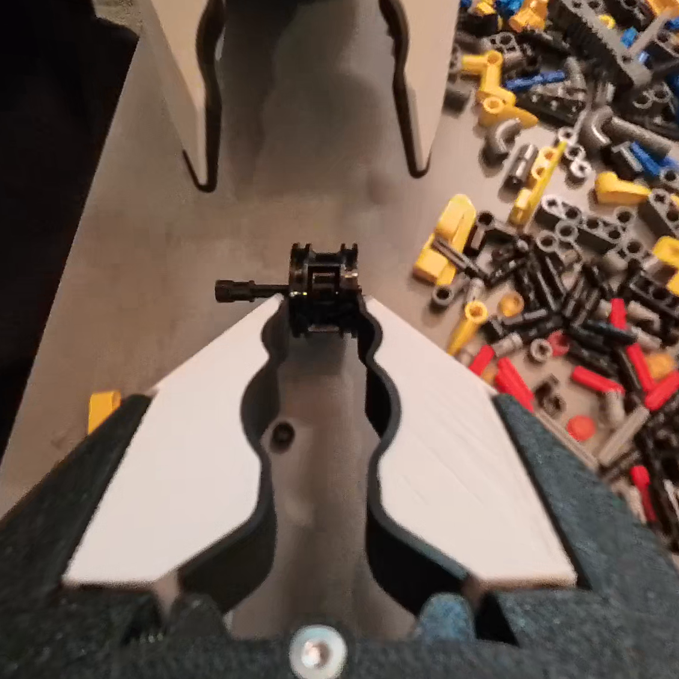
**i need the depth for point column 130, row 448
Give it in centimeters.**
About 8.2cm from the camera.

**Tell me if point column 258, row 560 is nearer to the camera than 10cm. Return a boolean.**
True

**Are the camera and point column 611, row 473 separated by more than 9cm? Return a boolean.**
True

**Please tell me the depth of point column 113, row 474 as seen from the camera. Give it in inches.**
It's 3.0in away.

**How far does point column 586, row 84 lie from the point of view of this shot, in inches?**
About 8.1in from the camera.

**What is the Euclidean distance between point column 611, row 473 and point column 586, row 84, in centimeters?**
About 15.8cm apart.

